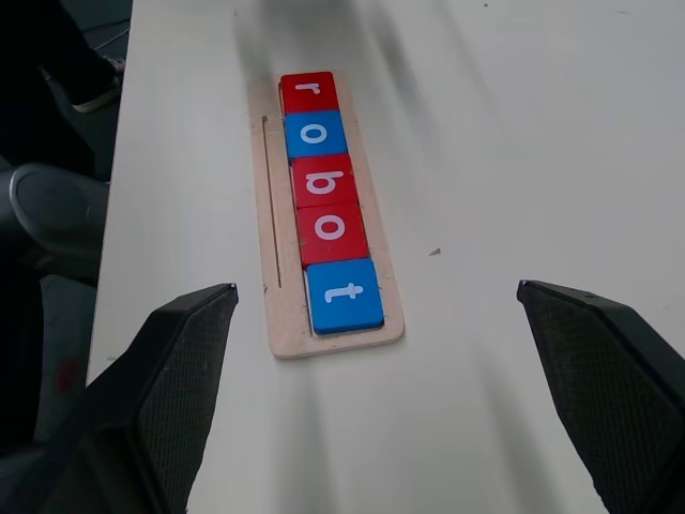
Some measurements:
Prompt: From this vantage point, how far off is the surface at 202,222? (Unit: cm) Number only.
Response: 20.4

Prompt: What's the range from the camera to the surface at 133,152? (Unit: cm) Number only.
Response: 22.2

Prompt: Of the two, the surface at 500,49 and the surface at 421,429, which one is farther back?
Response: surface at 500,49

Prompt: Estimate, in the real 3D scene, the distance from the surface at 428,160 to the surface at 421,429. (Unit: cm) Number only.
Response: 13.3

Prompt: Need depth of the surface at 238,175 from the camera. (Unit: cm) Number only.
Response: 21.6

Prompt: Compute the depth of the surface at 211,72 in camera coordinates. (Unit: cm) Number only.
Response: 24.7

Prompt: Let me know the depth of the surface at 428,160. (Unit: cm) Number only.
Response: 22.2

